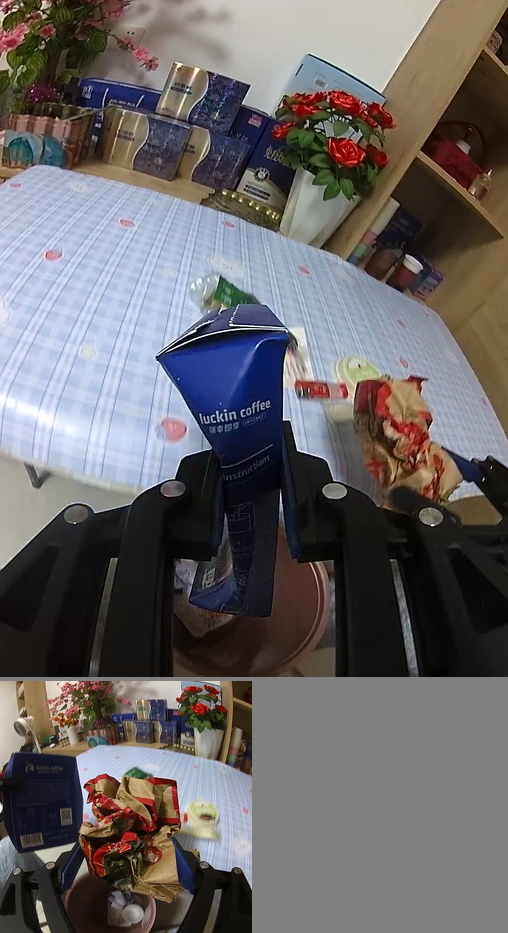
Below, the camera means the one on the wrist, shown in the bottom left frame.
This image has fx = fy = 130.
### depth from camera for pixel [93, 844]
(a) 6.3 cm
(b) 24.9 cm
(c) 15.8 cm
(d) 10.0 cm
d

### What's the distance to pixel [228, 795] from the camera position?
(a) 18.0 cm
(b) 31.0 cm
b

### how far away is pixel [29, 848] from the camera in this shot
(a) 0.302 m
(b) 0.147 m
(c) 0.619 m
b

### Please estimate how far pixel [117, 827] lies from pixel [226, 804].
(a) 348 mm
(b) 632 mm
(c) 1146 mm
a

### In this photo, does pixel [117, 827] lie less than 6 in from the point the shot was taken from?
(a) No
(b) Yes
b

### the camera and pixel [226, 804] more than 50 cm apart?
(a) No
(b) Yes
a

